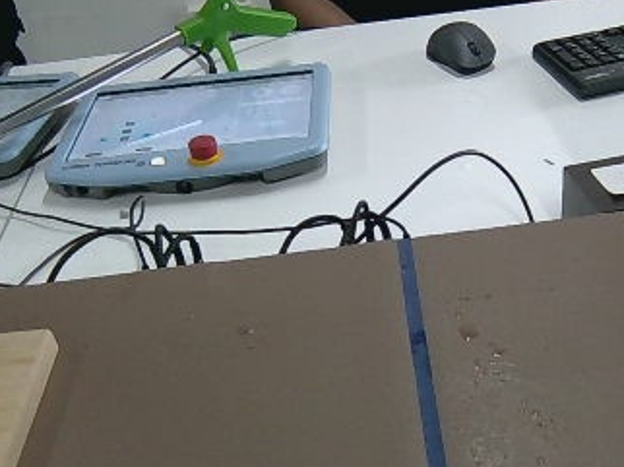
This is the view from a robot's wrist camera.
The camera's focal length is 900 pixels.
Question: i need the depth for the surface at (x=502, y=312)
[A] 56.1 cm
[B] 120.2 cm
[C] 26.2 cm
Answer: A

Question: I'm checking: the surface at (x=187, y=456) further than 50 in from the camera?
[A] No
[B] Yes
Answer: A

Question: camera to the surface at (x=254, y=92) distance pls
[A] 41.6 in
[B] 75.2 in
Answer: A

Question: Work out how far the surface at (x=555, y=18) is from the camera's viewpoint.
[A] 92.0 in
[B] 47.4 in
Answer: B

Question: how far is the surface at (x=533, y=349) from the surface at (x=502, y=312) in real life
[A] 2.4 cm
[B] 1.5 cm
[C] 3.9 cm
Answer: C

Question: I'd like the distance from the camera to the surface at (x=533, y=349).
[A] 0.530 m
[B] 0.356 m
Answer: A

